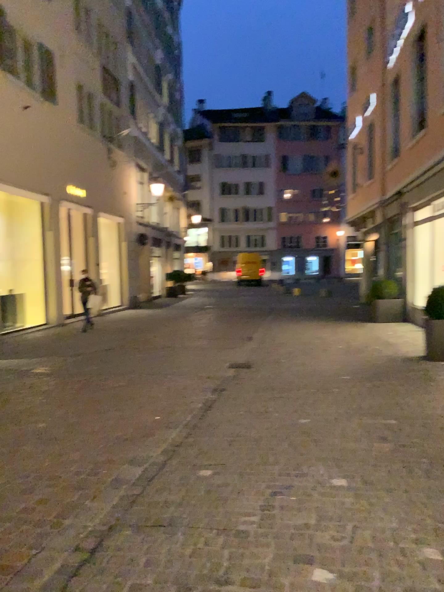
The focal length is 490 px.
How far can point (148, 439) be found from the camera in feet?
13.2

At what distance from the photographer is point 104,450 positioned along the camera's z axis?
12.3 ft

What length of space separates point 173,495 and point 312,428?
153 cm

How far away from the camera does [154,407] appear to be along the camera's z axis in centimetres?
494

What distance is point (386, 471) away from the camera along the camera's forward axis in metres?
3.16

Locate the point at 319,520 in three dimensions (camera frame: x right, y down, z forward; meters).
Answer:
(0.52, 1.23, 2.60)

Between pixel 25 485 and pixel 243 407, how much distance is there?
2252mm

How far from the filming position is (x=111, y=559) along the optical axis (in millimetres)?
2334

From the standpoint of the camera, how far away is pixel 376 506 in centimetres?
271

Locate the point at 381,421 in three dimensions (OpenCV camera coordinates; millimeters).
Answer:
(1355, 1109, 4137)

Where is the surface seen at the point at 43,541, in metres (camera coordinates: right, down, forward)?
(-0.91, 1.29, 2.52)

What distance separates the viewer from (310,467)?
10.9 ft

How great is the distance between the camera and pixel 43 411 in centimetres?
474

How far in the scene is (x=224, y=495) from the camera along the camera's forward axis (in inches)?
117

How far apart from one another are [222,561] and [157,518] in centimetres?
59
